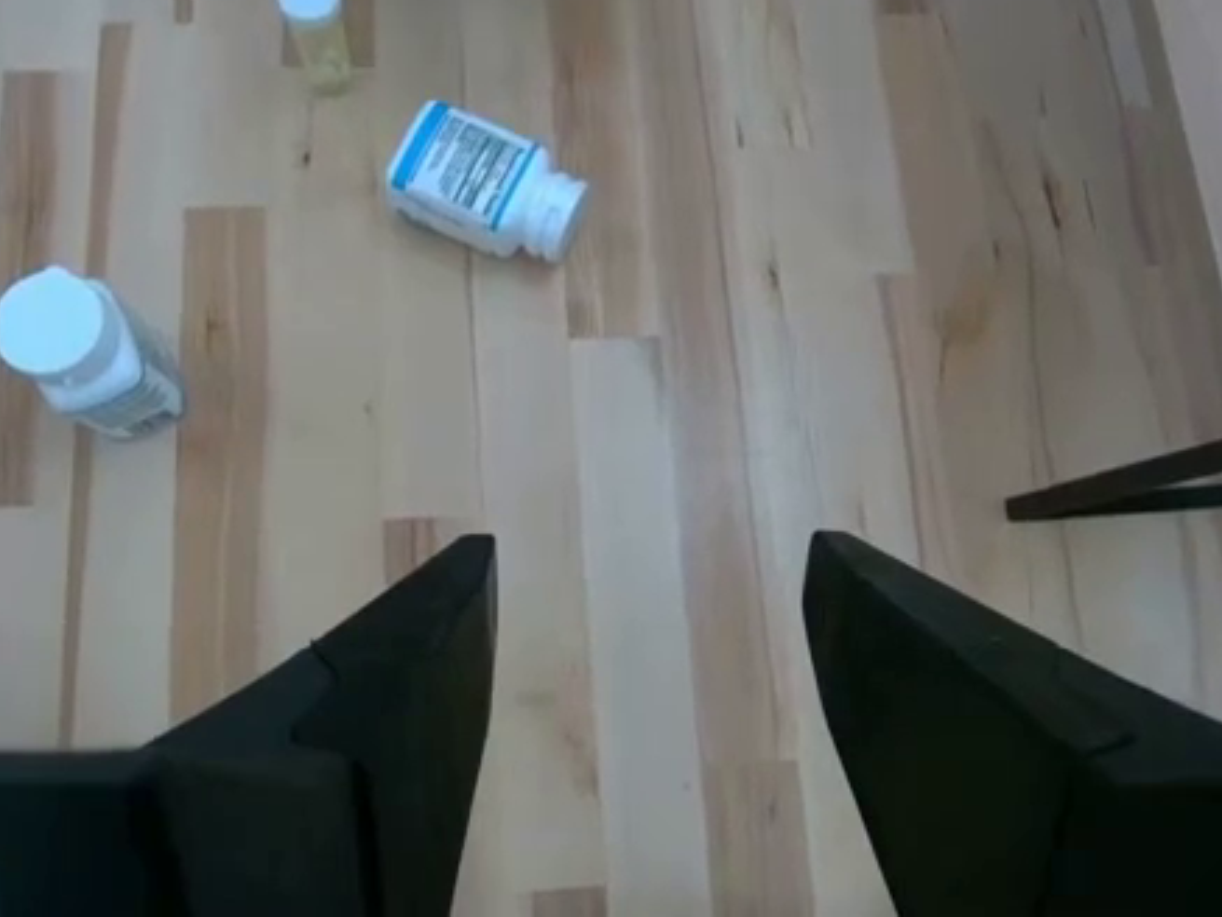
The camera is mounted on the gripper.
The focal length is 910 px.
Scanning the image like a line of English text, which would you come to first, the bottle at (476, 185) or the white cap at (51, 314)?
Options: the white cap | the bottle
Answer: the white cap
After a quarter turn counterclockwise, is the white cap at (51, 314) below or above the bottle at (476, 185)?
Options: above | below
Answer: below
